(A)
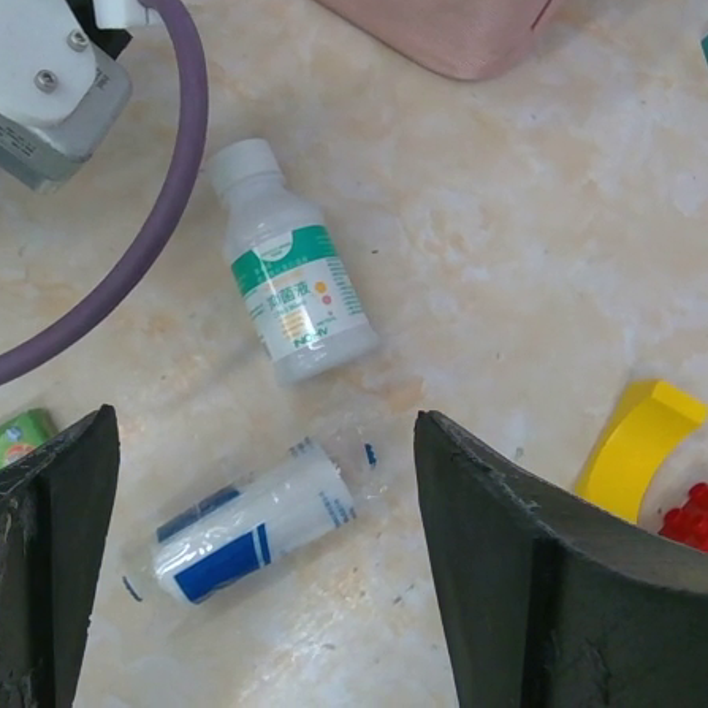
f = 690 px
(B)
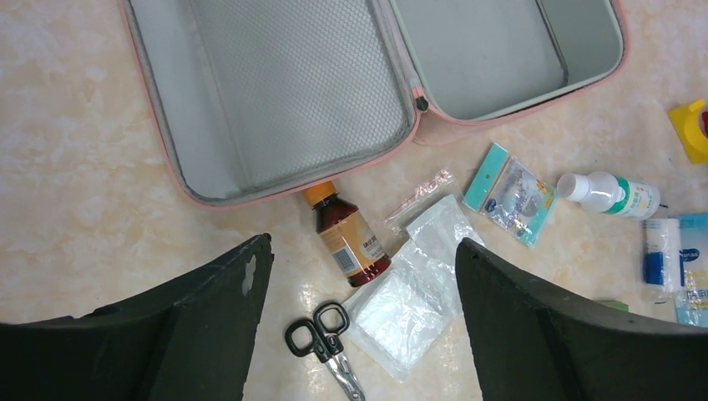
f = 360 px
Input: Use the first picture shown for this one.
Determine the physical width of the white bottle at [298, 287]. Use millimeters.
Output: 43 mm.
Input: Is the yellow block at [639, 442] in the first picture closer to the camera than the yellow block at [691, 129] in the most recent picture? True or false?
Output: True.
